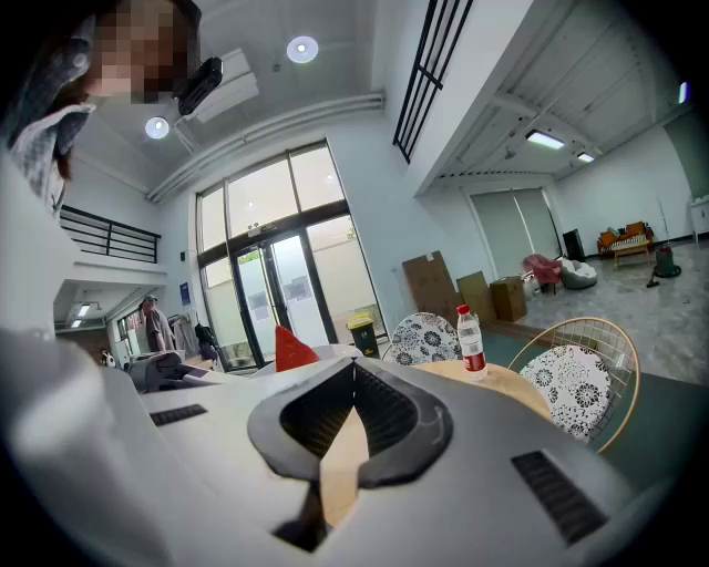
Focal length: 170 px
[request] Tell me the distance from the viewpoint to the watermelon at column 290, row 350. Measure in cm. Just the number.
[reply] 16.0
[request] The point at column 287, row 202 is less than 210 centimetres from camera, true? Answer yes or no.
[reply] No.
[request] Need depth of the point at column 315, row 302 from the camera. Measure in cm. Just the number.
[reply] 292.2
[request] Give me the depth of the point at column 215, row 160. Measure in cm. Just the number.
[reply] 244.4
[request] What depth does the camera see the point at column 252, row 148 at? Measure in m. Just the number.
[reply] 2.617
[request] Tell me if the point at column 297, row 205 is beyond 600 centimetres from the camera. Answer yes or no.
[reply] No.
